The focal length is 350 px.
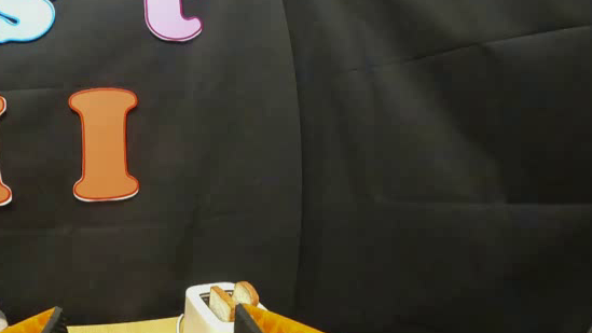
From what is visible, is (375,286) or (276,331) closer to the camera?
(276,331)

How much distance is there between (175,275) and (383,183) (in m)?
0.62

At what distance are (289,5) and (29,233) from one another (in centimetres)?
113.7

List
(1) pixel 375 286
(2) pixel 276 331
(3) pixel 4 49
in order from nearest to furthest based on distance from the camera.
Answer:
(2) pixel 276 331 < (3) pixel 4 49 < (1) pixel 375 286

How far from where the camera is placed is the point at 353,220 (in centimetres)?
96.8

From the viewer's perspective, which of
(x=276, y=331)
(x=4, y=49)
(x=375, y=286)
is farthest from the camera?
(x=375, y=286)

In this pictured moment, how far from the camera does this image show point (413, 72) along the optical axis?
33.22 inches

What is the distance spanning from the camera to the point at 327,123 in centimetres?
103.0

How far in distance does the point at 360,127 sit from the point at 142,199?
62.6cm

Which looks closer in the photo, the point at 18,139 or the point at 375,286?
the point at 18,139

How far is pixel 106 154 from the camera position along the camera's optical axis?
28.80 inches

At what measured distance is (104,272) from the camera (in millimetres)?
744

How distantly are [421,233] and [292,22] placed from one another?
828 millimetres

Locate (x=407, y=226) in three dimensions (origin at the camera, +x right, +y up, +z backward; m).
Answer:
(0.302, -0.168, -0.859)

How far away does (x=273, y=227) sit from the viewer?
102.7 cm

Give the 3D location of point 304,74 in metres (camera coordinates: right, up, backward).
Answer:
(0.043, 0.324, -1.078)

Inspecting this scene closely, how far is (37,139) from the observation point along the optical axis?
0.63 m

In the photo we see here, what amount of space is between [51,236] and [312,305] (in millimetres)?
813

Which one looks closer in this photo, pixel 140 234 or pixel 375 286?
pixel 140 234

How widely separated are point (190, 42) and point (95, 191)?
521mm

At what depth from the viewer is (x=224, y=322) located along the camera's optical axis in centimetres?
53.3

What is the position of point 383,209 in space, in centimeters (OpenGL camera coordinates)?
(24.4, -12.6, -90.9)

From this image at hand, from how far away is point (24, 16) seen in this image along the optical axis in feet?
1.91
